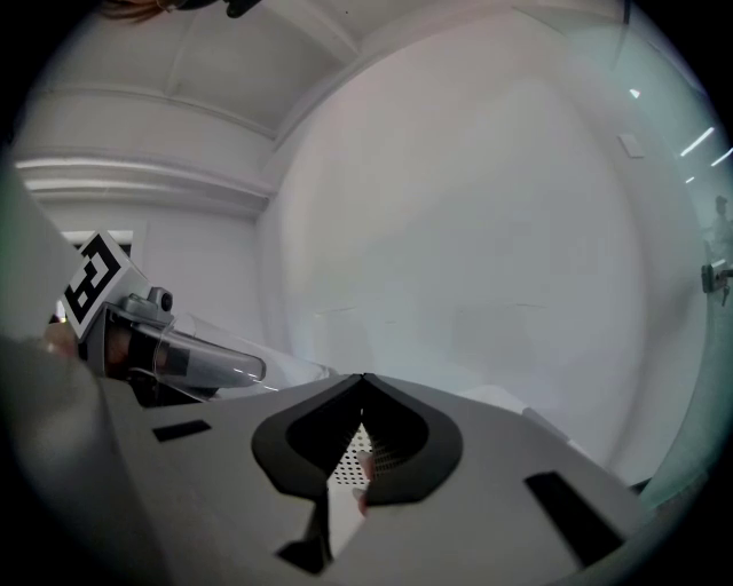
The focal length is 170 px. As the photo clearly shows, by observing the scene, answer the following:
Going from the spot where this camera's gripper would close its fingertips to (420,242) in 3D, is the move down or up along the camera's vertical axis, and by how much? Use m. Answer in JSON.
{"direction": "up", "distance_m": 0.222}

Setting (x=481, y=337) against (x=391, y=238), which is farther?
(x=391, y=238)

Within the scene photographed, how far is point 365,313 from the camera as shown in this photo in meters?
0.715

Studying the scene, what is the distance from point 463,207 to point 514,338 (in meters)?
0.425

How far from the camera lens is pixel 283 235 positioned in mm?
1114

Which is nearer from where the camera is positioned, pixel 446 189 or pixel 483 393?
pixel 483 393

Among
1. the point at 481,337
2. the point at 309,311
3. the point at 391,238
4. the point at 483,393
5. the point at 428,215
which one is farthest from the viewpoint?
the point at 309,311

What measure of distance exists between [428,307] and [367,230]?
15.46 inches

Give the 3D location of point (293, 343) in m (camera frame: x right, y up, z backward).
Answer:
(-0.492, -0.356, -1.090)

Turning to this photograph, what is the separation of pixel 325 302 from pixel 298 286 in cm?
26.9

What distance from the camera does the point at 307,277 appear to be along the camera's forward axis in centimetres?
95.1

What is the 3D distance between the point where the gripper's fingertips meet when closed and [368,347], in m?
0.631

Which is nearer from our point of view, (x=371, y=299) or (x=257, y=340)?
(x=371, y=299)

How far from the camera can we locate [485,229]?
443 millimetres

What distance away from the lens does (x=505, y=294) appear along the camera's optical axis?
0.419 metres

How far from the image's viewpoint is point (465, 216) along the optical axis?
47.3cm

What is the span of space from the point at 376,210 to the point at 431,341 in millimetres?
543

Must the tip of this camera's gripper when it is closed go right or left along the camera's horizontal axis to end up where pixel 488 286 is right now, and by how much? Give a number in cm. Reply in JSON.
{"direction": "right", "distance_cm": 36.4}

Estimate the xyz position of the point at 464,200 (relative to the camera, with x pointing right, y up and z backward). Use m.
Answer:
(0.309, 0.287, -0.470)

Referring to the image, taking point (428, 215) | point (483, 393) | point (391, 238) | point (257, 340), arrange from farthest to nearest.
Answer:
point (257, 340)
point (391, 238)
point (428, 215)
point (483, 393)

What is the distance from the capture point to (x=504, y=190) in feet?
1.293

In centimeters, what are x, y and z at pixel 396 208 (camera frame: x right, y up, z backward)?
(11.3, 31.0, -61.0)

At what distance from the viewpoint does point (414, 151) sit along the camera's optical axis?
54.8 cm

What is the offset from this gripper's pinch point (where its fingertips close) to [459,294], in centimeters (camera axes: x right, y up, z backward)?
(29.5, 4.2, -39.2)

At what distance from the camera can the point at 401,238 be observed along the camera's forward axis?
60.7cm

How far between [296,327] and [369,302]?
2.016ft

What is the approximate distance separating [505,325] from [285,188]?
1488mm
